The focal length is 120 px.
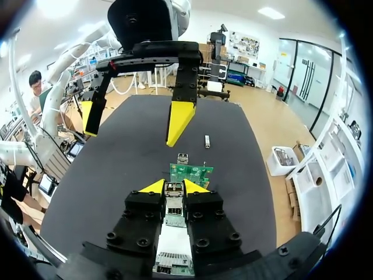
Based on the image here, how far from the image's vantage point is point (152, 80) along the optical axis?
2.949m

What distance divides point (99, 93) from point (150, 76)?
314.1cm

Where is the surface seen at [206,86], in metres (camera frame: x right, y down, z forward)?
(0.657, -1.178, 2.726)

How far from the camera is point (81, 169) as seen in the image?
1.018 feet

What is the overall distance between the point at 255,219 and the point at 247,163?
0.617ft

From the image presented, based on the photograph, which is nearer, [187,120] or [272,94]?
[187,120]

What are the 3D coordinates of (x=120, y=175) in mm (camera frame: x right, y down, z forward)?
(-167, 113, 315)

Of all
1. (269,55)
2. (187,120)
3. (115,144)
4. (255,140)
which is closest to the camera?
(187,120)

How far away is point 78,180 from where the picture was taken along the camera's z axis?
0.908ft

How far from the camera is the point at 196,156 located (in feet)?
1.236

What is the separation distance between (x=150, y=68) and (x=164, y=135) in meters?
0.320

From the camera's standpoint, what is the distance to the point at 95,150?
378 millimetres

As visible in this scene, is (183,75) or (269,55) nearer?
(183,75)

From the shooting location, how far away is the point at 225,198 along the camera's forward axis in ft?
0.885

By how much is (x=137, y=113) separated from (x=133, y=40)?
1.561 feet

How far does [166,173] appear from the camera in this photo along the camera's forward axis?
0.330 m

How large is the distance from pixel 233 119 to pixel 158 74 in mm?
2937

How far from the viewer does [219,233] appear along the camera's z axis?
48 mm

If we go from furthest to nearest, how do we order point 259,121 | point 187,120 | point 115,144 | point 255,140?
point 259,121 > point 255,140 > point 115,144 > point 187,120

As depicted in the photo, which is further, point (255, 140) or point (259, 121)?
point (259, 121)

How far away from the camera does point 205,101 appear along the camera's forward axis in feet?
2.151

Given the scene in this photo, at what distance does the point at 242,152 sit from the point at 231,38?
14.267 feet

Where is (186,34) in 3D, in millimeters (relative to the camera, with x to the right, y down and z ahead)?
(268, -3241, 2950)
